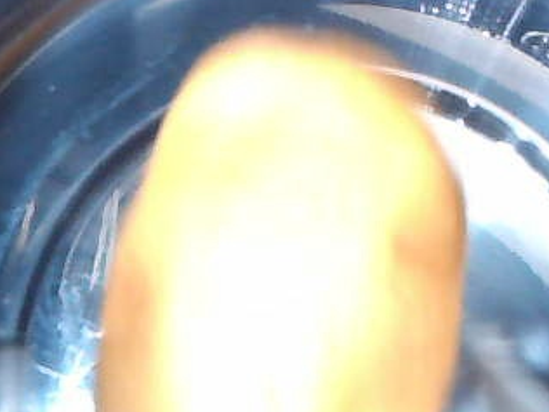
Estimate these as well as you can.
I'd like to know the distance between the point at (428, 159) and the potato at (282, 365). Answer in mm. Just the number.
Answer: 34
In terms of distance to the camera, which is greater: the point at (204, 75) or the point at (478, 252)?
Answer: point at (478, 252)
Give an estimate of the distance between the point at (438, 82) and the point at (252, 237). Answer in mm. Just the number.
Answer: 84
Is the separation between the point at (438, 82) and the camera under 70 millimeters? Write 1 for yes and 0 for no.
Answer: 0
